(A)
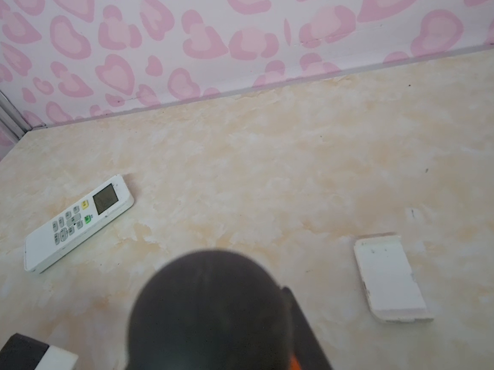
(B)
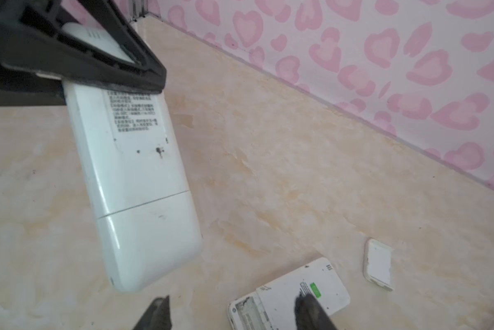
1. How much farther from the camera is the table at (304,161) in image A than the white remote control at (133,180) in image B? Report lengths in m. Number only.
0.176
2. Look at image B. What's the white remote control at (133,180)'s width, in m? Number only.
0.050
